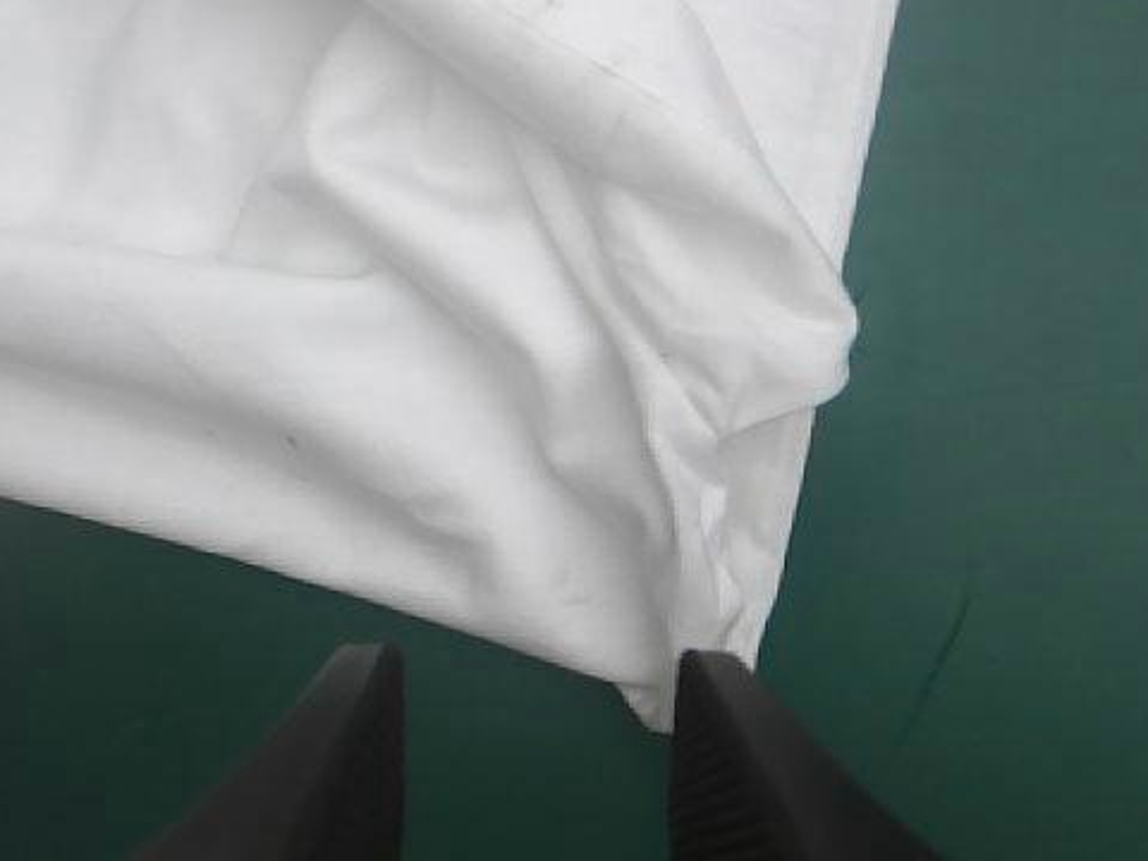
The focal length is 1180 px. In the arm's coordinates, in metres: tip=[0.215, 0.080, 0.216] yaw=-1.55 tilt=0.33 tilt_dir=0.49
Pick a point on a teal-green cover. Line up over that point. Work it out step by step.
Teal-green cover: pixel (1065, 383)
Going straight down, the gripper lands at: (618, 545)
Gap right in the image ≈ 0.089 m
Gap up in the image ≈ 0.035 m
Image right, in the arm's axes = (cos(yaw), sin(yaw)) = (cos(-1.55), sin(-1.55)) = (0.021, -1.000)
Image up, in the arm's axes = (-sin(yaw), cos(yaw)) = (1.000, 0.021)
Move = gap right * image right + gap up * image up = 0.089 * (0.021, -1.000) + 0.035 * (1.000, 0.021) = (0.037, -0.088) m
Target = tip + move = (0.215, 0.080) + (0.037, -0.088) = (0.252, -0.008) m
Distance to move = sqrt(0.037^2 + (-0.088)^2) = 0.095 m
Lined up before moving (within 0.02 m)? 0.095 >= 0.02, so no
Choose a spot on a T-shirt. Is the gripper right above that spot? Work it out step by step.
T-shirt: pixel (357, 261)
Going straight down, the gripper lands at: (618, 545)
Gap right in the image ≈ -0.057 m
Gap up in the image ≈ 0.056 m
Image right, in the arm's axes = (cos(yaw), sin(yaw)) = (cos(-1.55), sin(-1.55)) = (0.021, -1.000)
Image up, in the arm's axes = (-sin(yaw), cos(yaw)) = (1.000, 0.021)
Move = gap right * image right + gap up * image up = -0.057 * (0.021, -1.000) + 0.056 * (1.000, 0.021) = (0.055, 0.058) m
Target = tip + move = (0.215, 0.080) + (0.055, 0.058) = (0.270, 0.138) m
Distance to move = sqrt(0.055^2 + 0.058^2) = 0.080 m
Lined up (within 0.02 m)? 0.080 >= 0.02, so no
